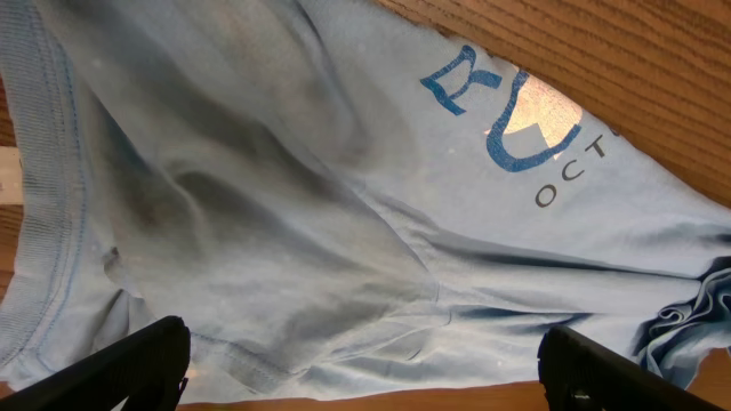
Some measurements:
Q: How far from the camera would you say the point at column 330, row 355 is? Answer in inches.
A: 10.3 inches
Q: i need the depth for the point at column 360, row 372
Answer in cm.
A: 28.2 centimetres
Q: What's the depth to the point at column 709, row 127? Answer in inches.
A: 8.7 inches
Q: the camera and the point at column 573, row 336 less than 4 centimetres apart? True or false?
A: false
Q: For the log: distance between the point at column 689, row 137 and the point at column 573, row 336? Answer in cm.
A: 21.5 centimetres
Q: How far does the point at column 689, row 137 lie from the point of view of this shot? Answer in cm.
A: 22.2 centimetres
